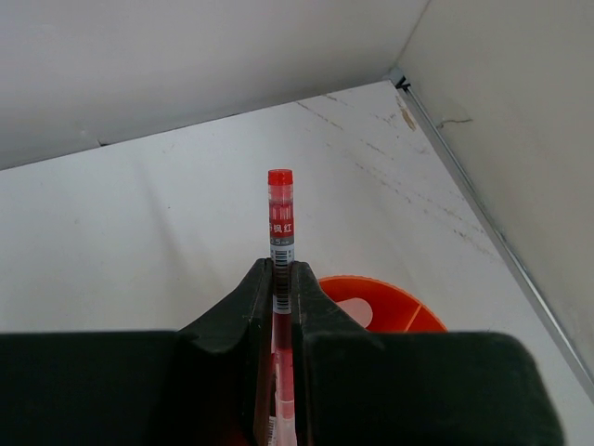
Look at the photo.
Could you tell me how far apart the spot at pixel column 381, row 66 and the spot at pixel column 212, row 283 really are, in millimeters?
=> about 349 millimetres
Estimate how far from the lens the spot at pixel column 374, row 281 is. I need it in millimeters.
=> about 226 millimetres
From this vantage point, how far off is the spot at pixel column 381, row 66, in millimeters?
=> about 462 millimetres
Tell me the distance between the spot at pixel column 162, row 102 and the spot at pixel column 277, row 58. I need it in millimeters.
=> about 124 millimetres
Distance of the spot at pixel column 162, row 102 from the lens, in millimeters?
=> about 354 millimetres
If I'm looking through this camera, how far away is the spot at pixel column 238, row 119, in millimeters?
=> about 361 millimetres
